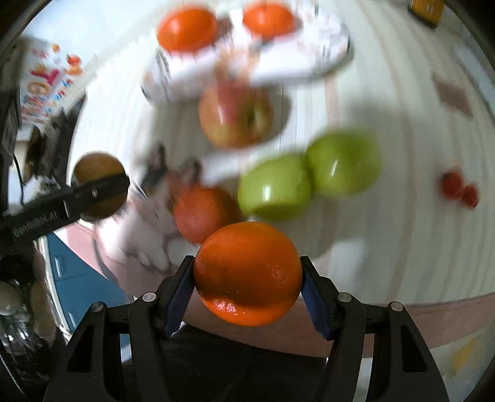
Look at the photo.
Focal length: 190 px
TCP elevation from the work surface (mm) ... 44
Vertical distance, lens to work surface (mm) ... 165
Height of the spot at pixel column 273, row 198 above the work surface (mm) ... 44
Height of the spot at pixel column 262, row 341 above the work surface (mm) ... 0
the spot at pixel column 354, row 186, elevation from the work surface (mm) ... 36
